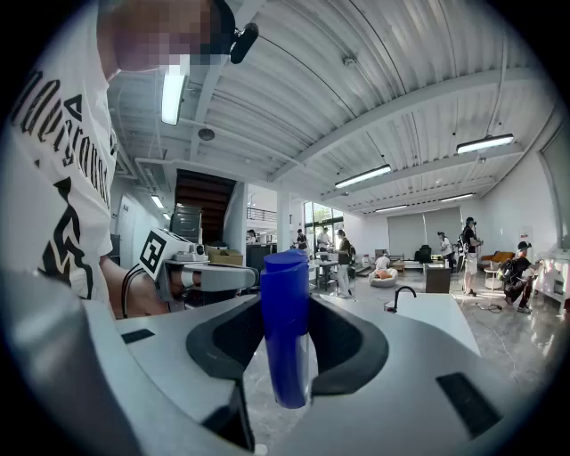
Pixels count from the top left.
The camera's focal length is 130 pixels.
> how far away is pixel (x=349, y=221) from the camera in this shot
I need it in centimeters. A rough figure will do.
621 cm
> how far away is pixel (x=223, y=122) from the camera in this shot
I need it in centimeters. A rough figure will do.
151 cm
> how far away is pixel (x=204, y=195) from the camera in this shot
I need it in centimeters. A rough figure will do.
296 cm
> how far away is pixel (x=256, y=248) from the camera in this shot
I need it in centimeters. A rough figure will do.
299 cm
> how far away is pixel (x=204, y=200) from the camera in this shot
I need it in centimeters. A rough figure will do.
311 cm
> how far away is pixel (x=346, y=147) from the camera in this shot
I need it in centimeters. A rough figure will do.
205 cm
